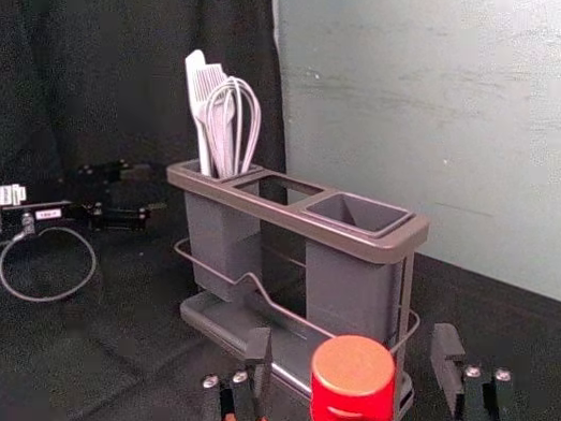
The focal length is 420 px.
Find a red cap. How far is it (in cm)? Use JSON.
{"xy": [353, 366], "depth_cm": 15.4}
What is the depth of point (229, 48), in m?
0.949
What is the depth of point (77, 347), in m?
0.390
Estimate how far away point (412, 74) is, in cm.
81.9
